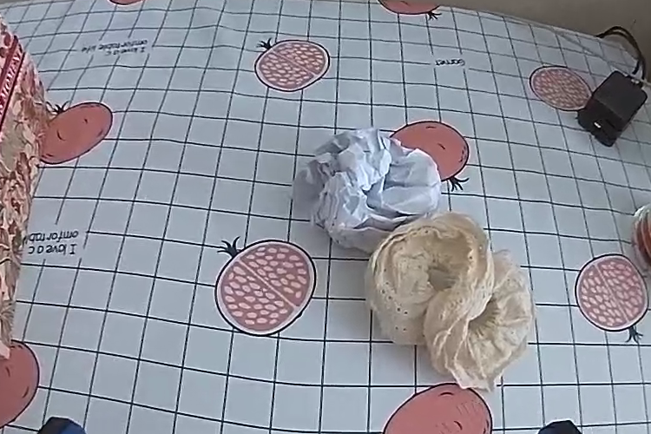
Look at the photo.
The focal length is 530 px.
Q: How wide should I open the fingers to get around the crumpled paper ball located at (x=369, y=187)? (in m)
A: 0.091 metres, roughly.
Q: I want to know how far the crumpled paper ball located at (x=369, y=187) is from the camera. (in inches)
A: It's about 12.8 inches away.
